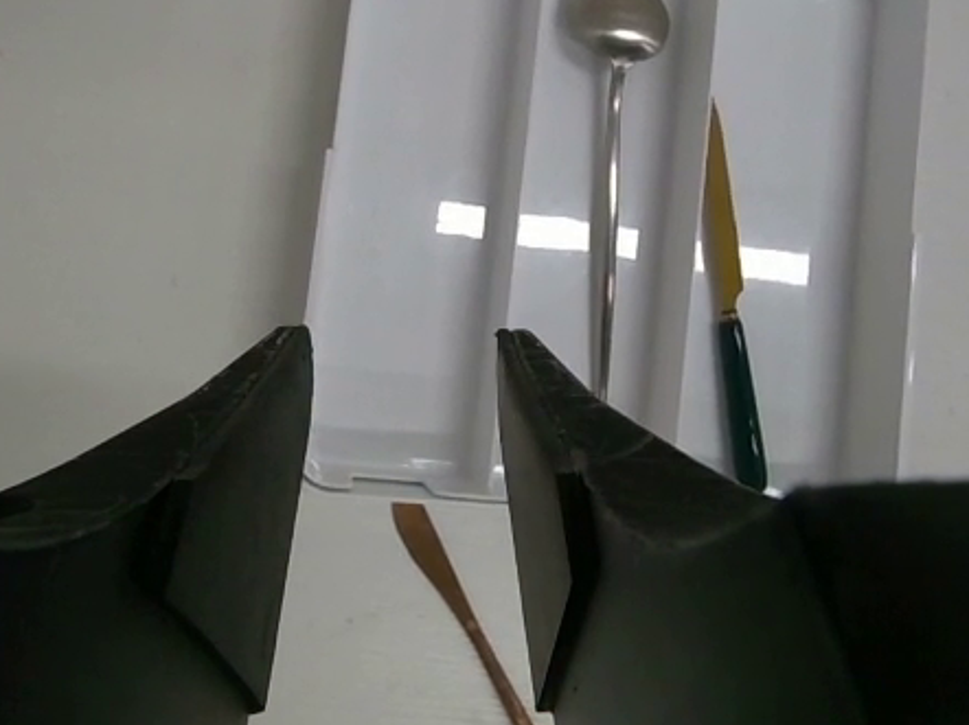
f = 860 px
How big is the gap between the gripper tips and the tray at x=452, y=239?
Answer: About 234 mm
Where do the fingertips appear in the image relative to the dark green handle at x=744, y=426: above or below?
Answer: Above
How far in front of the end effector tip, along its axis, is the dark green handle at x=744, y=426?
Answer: About 103 mm
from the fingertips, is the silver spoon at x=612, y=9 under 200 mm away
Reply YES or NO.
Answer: NO
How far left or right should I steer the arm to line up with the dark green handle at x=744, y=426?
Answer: Right: 149 mm
